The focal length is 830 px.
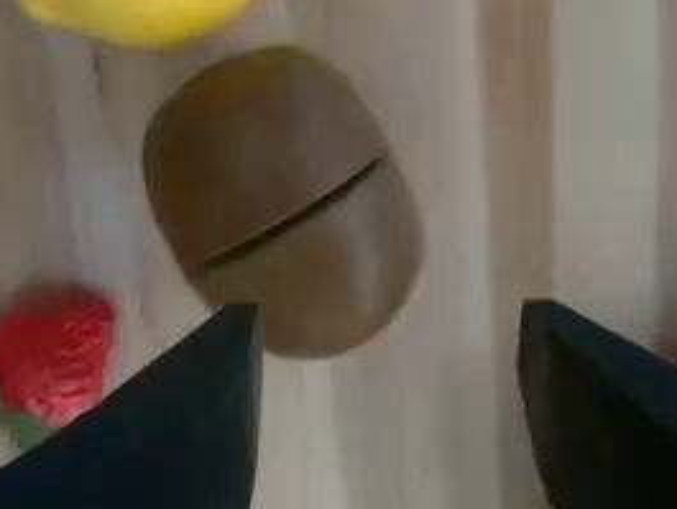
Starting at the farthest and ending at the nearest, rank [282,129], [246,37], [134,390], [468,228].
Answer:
[468,228] > [246,37] > [282,129] > [134,390]

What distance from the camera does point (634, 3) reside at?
197 millimetres

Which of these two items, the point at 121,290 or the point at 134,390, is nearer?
the point at 134,390

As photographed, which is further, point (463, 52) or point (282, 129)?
point (463, 52)

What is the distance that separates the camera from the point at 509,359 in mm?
224

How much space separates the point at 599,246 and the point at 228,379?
0.155 meters

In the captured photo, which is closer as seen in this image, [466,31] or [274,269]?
[274,269]

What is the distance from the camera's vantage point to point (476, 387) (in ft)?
0.740

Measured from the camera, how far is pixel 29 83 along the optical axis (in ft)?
0.619

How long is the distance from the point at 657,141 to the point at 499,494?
106 mm

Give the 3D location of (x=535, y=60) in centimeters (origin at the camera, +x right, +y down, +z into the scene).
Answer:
(4.8, -4.7, 19.9)

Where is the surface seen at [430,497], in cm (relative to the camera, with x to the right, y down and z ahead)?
(2.6, 6.7, 23.7)

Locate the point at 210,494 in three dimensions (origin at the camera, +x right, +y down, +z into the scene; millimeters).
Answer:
(-12, 22, 78)

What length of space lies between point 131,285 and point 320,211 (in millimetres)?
71

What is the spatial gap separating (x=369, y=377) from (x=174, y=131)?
9.2cm

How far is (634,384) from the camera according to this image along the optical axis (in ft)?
0.264

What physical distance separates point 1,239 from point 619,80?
6.17 inches

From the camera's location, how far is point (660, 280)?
0.724 ft

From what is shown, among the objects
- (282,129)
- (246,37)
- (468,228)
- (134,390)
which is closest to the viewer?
(134,390)

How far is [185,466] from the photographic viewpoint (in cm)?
6.9

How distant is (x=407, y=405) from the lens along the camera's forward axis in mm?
225

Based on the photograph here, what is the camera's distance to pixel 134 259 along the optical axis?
0.205 meters

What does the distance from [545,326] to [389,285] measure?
7.0 centimetres
